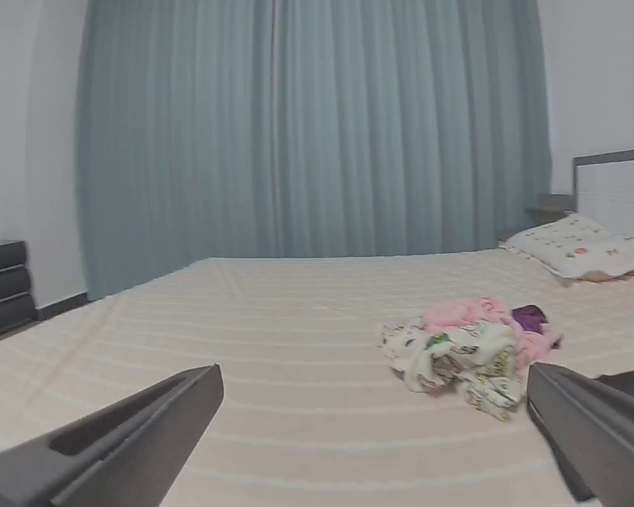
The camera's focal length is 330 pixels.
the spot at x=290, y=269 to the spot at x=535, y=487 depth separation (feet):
4.0
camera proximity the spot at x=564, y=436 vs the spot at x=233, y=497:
spot at x=564, y=436
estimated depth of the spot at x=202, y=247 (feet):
7.1
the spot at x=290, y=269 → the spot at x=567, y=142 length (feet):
5.2
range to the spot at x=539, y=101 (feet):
5.2
